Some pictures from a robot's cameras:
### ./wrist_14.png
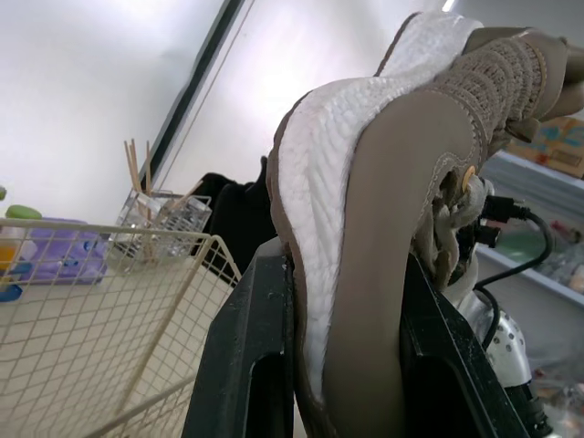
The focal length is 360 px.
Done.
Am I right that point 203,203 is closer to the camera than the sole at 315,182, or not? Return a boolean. False
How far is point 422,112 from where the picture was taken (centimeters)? Roughly 7.7 cm.
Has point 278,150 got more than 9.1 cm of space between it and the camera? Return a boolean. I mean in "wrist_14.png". False
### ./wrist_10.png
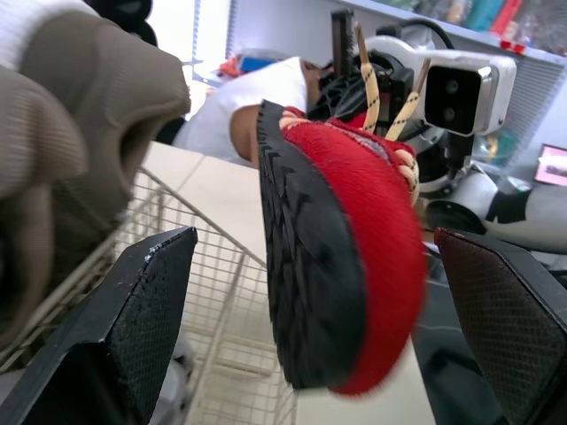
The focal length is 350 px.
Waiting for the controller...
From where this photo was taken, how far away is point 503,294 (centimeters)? 7.2 cm.
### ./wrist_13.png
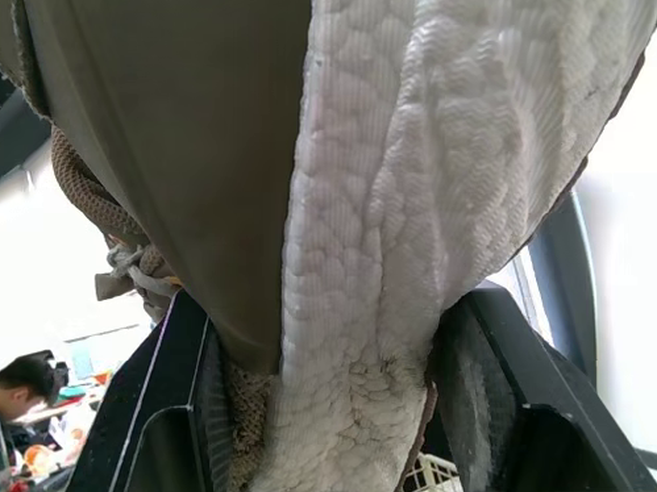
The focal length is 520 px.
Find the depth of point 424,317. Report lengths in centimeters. Close to 7.8 cm.
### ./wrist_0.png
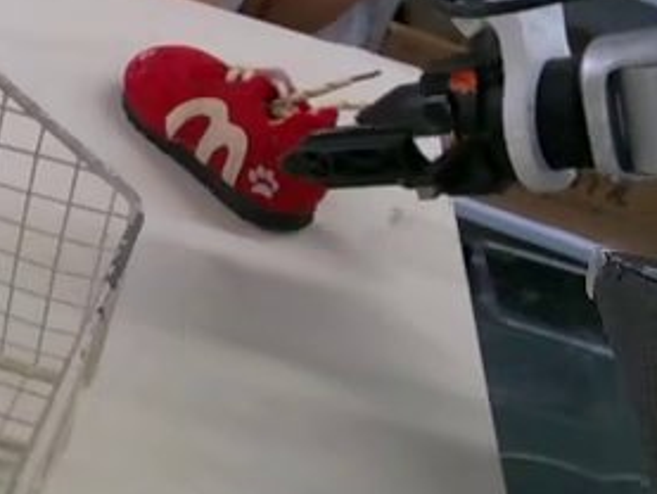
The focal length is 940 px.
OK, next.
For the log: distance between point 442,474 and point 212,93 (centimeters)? Close to 23.3 cm.
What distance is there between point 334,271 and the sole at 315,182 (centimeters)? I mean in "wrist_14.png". Looks like 1.7 cm.
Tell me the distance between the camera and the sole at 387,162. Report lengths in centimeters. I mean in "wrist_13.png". I'd say 6.3 cm.
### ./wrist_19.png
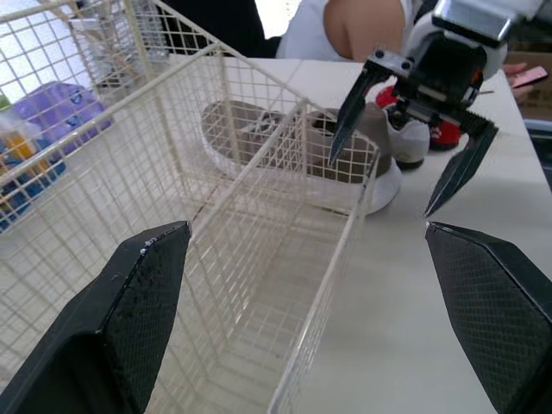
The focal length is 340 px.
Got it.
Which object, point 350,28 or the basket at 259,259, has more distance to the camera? My answer is point 350,28.
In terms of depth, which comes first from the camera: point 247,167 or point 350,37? Point 247,167, it seems.
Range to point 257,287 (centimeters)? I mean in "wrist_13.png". 7.0 cm, roughly.
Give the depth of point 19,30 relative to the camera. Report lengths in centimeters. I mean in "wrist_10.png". I'd say 14.0 cm.
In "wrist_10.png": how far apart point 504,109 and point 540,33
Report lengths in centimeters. 135.3 cm or so.
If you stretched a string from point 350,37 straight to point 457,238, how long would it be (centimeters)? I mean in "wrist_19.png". ~77.8 cm
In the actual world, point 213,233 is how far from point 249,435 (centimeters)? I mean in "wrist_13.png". They're about 3.9 cm apart.
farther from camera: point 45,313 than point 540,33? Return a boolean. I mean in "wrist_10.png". False
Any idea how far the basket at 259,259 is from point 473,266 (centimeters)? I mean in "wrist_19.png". Close to 27.0 cm.
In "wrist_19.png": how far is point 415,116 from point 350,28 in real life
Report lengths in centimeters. 59.3 cm or so.
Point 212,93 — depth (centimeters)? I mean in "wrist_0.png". 50.3 cm, roughly.
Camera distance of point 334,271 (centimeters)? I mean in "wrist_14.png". 6.5 cm, roughly.
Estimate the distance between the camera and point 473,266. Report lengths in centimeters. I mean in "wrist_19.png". The depth is 7.7 cm.
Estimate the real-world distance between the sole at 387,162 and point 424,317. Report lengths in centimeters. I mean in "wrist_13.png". It comes to 2.7 cm.
